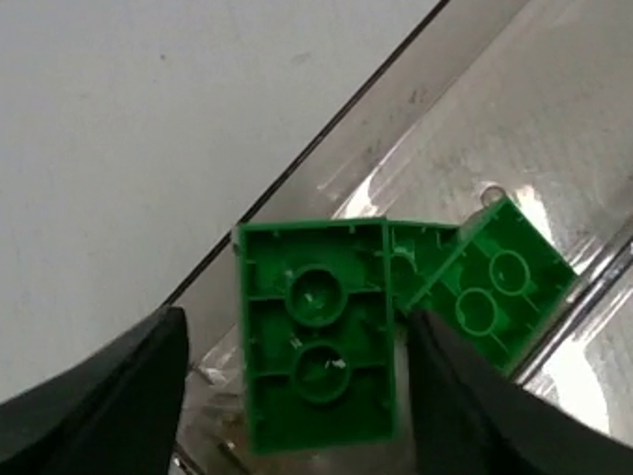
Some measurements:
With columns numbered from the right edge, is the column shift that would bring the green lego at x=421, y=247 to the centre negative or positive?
positive
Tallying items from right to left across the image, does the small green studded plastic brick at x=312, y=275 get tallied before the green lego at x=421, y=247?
no
